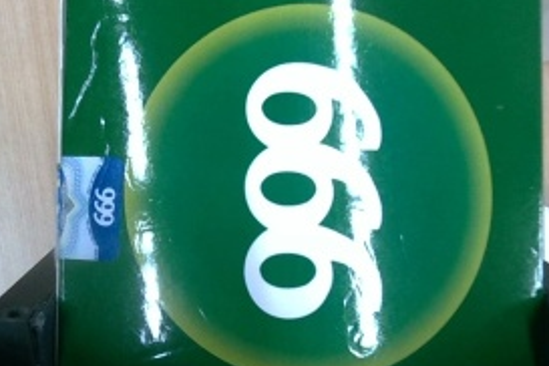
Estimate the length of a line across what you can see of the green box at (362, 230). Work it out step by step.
Physical span ~ 8.0 cm
Opposite edges: (61, 230), (539, 230)
Span in the image = 539 - 61 = 478 px
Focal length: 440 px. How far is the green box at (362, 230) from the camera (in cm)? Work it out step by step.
Depth = focal length * physical span / span in the image = 440 * 8.0 / 478 = 7.4 cm
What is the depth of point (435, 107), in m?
0.07
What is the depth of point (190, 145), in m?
0.07
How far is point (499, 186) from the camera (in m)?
0.07
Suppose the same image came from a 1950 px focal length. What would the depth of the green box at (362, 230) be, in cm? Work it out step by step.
Depth = focal length * physical span / span in the image = 1950 * 8.0 / 478 = 32.6 cm
